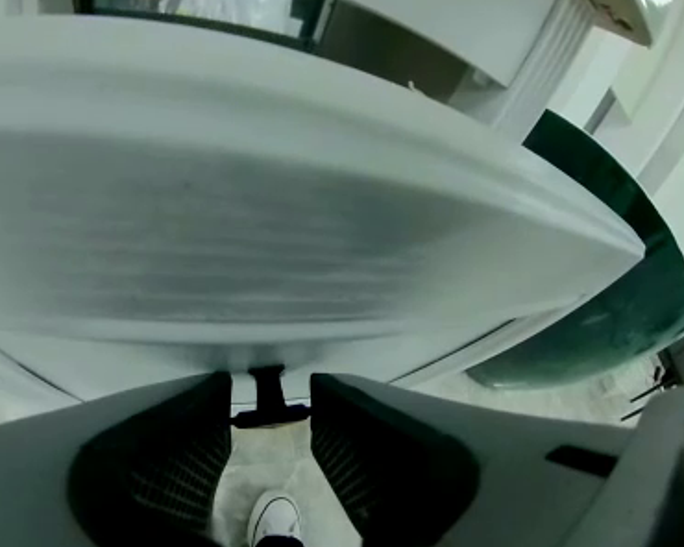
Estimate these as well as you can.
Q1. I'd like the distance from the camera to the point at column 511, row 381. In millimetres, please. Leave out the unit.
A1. 867

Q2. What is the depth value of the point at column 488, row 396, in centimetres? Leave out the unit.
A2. 91.8

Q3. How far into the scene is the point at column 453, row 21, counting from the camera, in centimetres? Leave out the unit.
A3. 11.8

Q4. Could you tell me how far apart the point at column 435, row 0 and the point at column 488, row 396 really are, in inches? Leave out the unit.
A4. 42.5

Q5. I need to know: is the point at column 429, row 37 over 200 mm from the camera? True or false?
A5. False.

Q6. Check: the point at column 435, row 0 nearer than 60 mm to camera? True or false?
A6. False.

